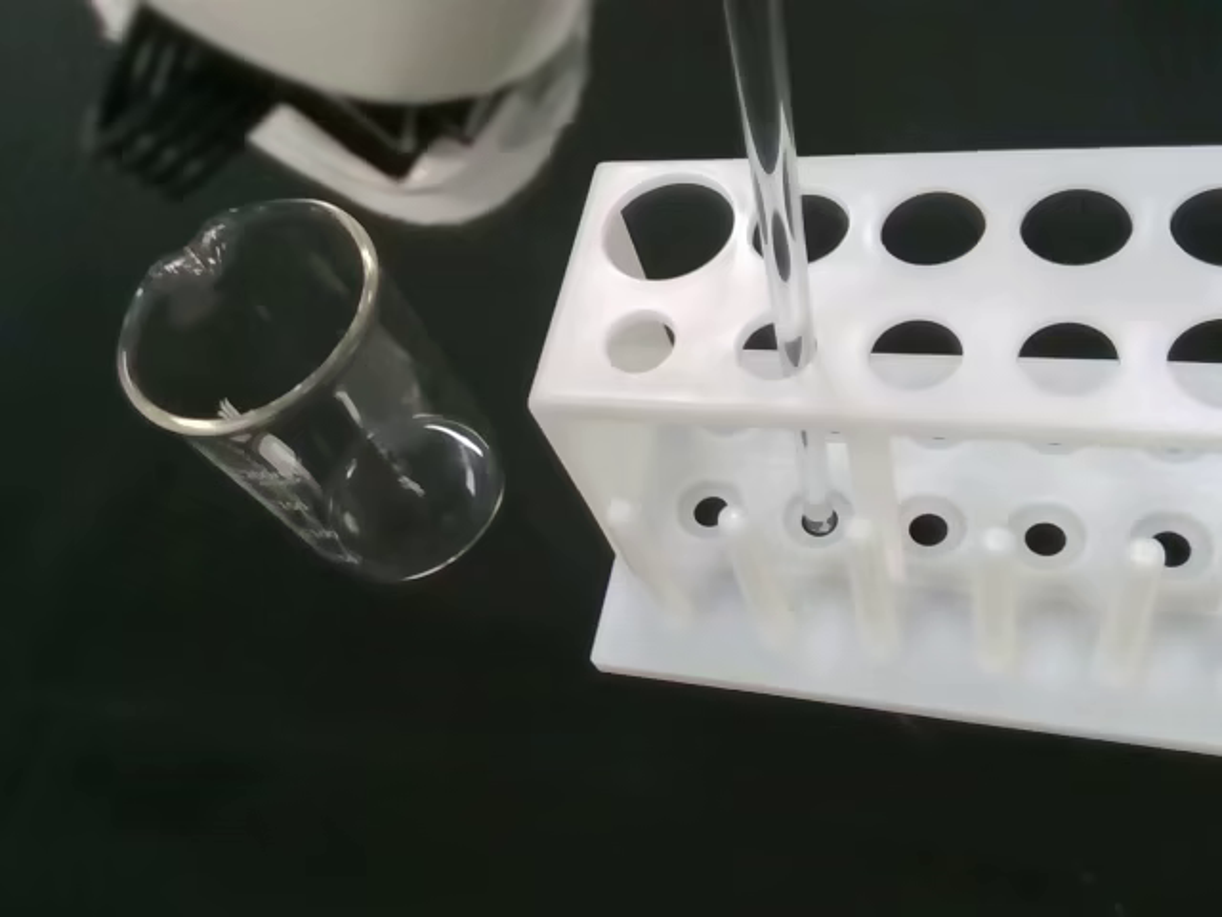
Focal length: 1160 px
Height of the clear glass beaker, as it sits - 9.6 cm
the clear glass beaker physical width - 6.0 cm
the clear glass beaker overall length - 11.2 cm
